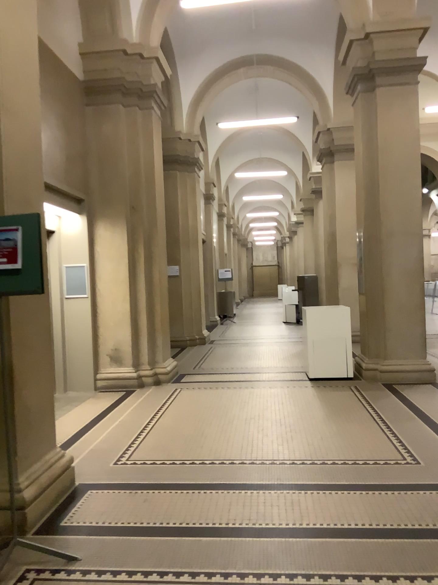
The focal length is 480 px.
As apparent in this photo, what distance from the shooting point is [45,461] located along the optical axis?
3.25m

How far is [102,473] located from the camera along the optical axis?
12.1 ft

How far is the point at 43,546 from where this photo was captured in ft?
8.54

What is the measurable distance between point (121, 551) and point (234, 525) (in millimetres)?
662

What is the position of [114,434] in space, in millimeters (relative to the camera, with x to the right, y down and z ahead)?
(-997, 1349, 4562)

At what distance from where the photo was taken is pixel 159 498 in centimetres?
323

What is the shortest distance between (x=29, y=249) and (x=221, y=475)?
2.17 meters

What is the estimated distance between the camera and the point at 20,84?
2982mm

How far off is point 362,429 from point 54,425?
2637mm

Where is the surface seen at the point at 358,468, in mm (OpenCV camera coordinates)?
(1022, 1311, 3580)

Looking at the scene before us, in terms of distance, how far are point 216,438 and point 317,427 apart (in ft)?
3.09

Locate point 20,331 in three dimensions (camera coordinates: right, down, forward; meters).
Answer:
(-1.23, 0.25, 2.98)

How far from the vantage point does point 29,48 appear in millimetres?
3066

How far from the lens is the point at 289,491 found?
3268 mm

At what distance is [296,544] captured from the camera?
103 inches

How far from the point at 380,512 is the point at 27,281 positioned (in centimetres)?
244

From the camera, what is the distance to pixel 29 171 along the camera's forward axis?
3.10m
